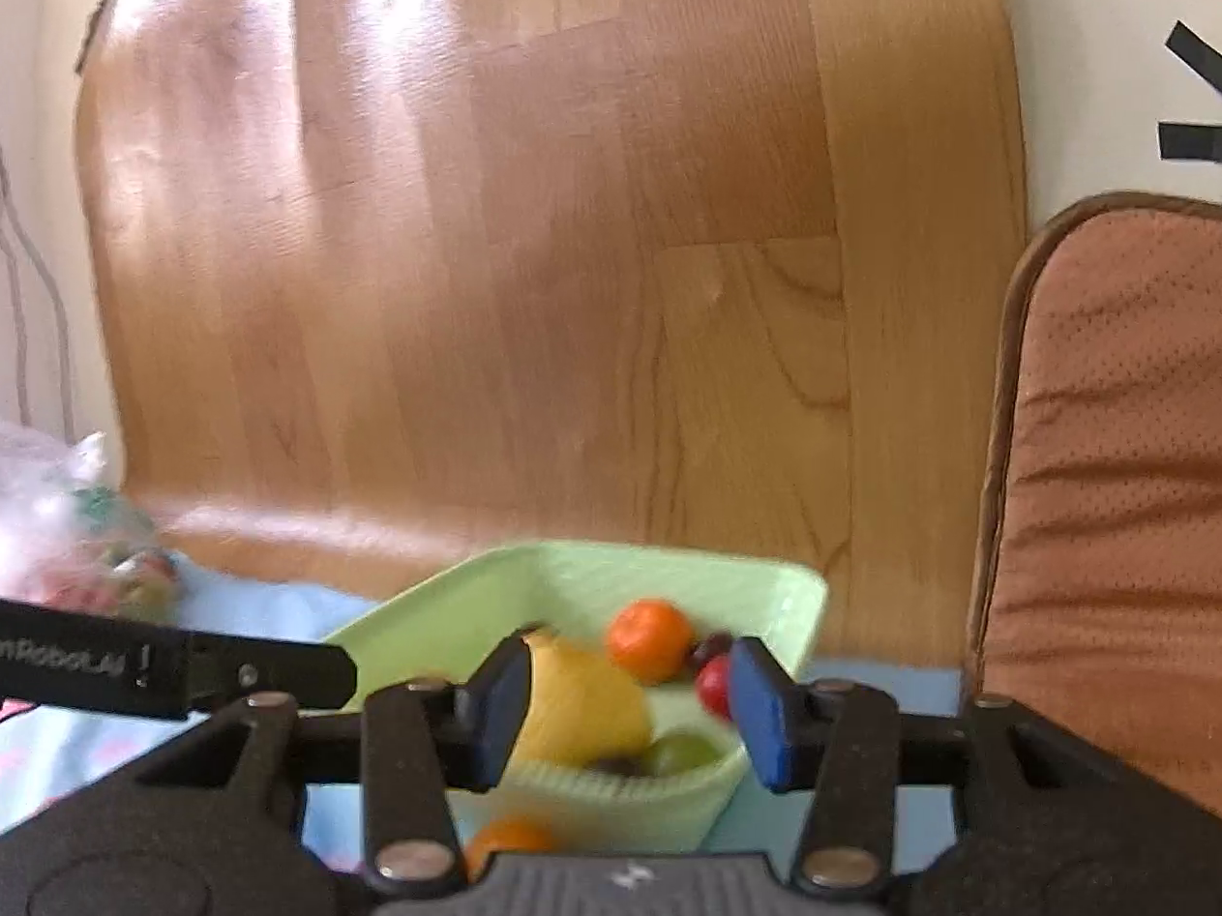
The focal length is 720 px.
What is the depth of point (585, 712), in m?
0.212
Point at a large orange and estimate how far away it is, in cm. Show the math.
Pixel: (652, 633)
Opposite edges: (618, 614), (683, 664)
Span in pixels = √((683 − 618)² + (664 − 614)²) = 82 px
True span ≈ 3.6 cm
Distance from the camera = focal length × true span ÷ span in pixels = 720 × 3.6 ÷ 82 = 31.6 cm
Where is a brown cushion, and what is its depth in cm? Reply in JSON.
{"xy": [1201, 541], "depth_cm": 26.0}
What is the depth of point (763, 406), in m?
0.350
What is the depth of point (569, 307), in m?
0.363
